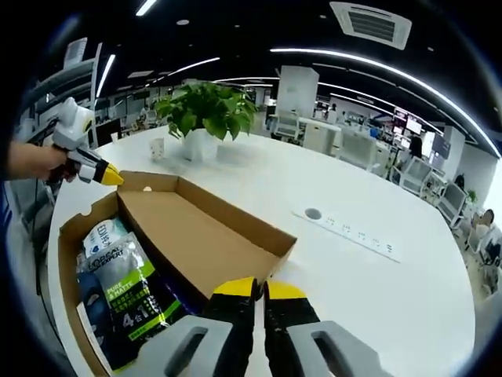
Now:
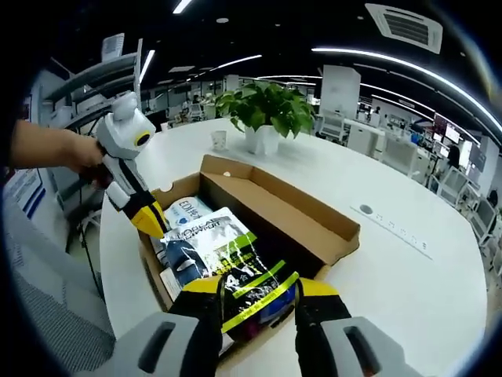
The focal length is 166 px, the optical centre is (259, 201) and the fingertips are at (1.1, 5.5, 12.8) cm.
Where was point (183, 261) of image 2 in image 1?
[90, 295]
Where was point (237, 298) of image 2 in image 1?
[132, 340]
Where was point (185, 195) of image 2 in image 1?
[105, 218]
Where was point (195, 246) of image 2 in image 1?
[101, 278]
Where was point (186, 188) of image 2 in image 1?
[104, 211]
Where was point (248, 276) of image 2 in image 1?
[142, 317]
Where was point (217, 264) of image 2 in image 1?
[116, 300]
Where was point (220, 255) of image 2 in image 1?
[120, 290]
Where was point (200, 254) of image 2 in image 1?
[103, 288]
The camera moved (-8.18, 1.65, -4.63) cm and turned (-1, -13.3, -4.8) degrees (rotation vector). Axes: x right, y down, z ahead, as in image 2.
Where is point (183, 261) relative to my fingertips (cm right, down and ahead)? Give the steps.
In image 1: (90, 295)
Lens distortion: too large to triangulate
Depth by eye ≈ 17.7 cm
Right of the camera ≈ -9.2 cm
Down from the camera ≈ 7.3 cm
From the fingertips = (right, down, depth) − fingertips = (-9.2, 7.3, 17.7) − (1.1, 5.5, 12.8) = (-10.3, 1.8, 4.9) cm
Would closing now pinch that exact spot? no
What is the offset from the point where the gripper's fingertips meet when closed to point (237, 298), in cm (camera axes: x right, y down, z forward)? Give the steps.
In image 1: (132, 340)
Lens distortion: too large to triangulate
Depth by eye ≈ 14.8 cm
Right of the camera ≈ -2.2 cm
Down from the camera ≈ 9.9 cm
From the fingertips = (right, down, depth) − fingertips = (-2.2, 9.9, 14.8) − (1.1, 5.5, 12.8) = (-3.3, 4.4, 2.0) cm
Would closing now pinch that exact spot? no
